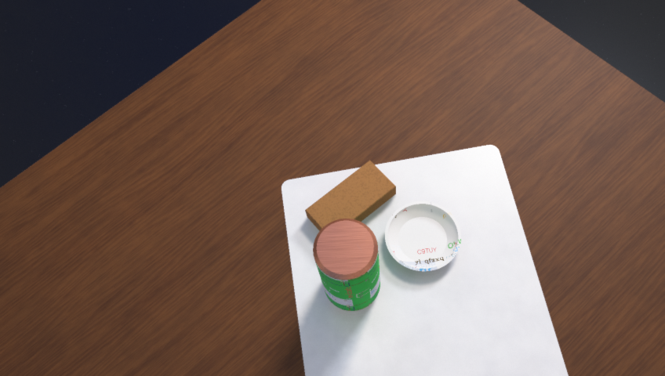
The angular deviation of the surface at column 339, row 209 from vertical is 90 deg.
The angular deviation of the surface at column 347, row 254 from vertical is 90 deg.
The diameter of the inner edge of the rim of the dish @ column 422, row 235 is 8 cm.
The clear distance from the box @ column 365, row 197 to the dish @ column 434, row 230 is 2 cm.
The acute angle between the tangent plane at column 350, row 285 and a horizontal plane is 90 deg.
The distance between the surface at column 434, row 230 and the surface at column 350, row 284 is 17 cm.
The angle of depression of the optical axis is 63 deg.
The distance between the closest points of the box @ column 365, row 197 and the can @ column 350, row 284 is 2 cm.
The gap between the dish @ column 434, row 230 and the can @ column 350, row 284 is 2 cm.
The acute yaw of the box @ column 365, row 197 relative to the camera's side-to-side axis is 39 deg.
